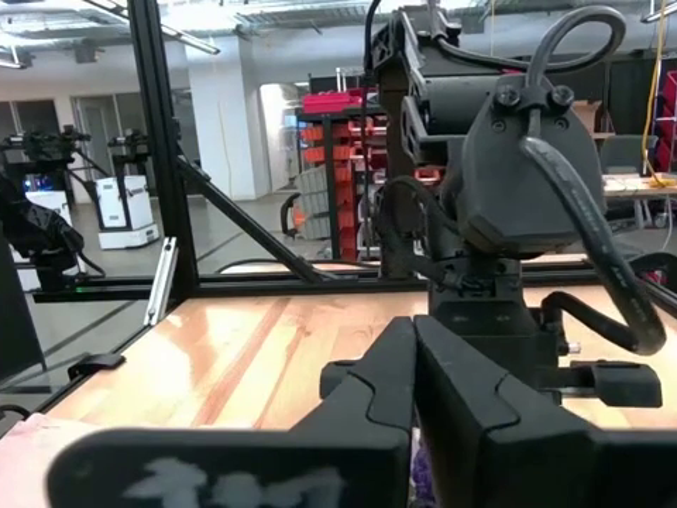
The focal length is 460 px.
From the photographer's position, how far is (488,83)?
28.7 centimetres

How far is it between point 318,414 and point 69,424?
482mm

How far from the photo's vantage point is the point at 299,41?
4932 mm

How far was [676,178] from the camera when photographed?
2.17 metres

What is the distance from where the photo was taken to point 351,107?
8.526 feet

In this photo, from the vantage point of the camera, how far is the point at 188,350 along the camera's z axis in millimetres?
599

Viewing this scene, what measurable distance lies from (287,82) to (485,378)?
5.32 meters

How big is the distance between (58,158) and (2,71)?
1.82m

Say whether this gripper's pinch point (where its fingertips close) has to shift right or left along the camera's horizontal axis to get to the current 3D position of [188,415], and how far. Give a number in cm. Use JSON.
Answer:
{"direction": "left", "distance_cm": 16.5}

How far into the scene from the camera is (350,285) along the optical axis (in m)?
0.76

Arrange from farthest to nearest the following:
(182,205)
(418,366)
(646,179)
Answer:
(646,179), (182,205), (418,366)

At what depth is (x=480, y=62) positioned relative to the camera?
335mm

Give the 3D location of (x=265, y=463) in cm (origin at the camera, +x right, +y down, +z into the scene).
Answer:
(-0.5, 1.6, 3.5)

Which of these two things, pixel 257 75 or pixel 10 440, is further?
pixel 257 75

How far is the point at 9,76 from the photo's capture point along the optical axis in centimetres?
473.0

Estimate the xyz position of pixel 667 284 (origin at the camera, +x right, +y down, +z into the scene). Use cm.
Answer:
(52.5, 4.8, 69.1)

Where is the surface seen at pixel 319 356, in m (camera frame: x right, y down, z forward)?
(-0.023, 0.124, 0.558)

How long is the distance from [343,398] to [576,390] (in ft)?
0.73

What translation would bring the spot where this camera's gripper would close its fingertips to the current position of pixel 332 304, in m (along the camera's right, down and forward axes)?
(-0.026, 0.060, 0.613)

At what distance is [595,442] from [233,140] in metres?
5.38

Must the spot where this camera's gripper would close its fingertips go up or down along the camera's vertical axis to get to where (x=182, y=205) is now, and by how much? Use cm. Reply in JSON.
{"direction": "up", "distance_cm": 9.8}

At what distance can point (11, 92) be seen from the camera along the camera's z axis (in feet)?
15.61

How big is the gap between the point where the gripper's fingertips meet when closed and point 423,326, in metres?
0.01

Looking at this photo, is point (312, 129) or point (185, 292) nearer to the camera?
point (185, 292)

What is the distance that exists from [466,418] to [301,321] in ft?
2.02

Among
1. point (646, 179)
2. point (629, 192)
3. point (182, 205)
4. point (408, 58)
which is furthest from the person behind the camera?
point (646, 179)

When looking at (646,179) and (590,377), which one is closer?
(590,377)
